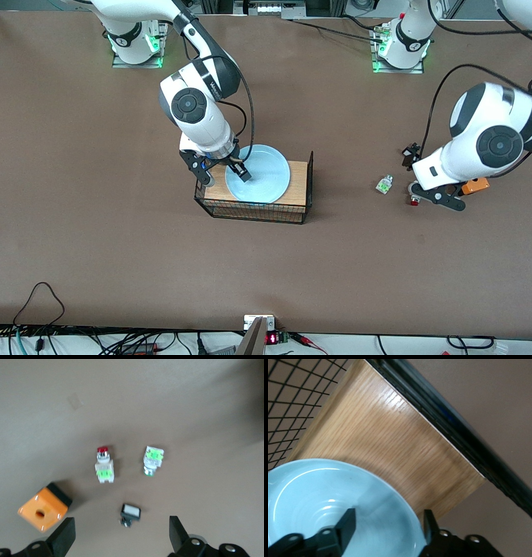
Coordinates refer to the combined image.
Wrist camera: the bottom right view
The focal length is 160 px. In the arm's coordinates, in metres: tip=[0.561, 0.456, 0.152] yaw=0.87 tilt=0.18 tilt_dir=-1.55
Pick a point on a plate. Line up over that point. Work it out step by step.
Plate: at (313, 495)
Spot straight below the gripper: (390, 516)
Error right in the image ~ -0.075 m
Error up in the image ~ 0.025 m
Image right, in the arm's axes = (cos(yaw), sin(yaw)) = (cos(0.87), sin(0.87)) = (0.645, 0.764)
Image up, in the arm's axes = (-sin(yaw), cos(yaw)) = (-0.764, 0.645)
Move = error right * image right + error up * image up = -0.075 * (0.645, 0.764) + 0.025 * (-0.764, 0.645) = (-0.067, -0.041) m
Goal = tip + move = (0.561, 0.456) + (-0.067, -0.041) = (0.494, 0.415) m
Length of the move = sqrt((-0.067)**2 + (-0.041)**2) = 0.079 m
Lined up to begin with (within 0.02 m)? 0.079 >= 0.02, so no
